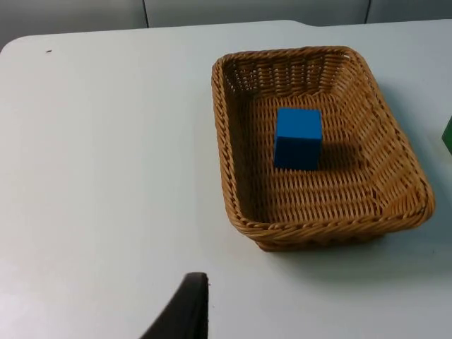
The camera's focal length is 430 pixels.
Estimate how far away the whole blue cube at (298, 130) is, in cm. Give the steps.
Real span ≈ 7.1 cm
Opposite edges: (296, 169), (300, 108)
Apparent span = √((300 − 296)² + (169 − 108)²) = 61 px
Distance from the camera = focal length × real span / apparent span = 430 × 7.1 / 61 = 50.0 cm
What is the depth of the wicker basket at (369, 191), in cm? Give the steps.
Real span ≈ 19.9 cm
Opposite edges: (220, 156), (403, 134)
Apparent span = √((403 − 220)² + (156 − 134)²) = 184 px
Distance from the camera = focal length × real span / apparent span = 430 × 19.9 / 184 = 46.5 cm
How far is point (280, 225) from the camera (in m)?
0.400
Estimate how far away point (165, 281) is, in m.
0.437
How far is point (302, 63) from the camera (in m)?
0.591
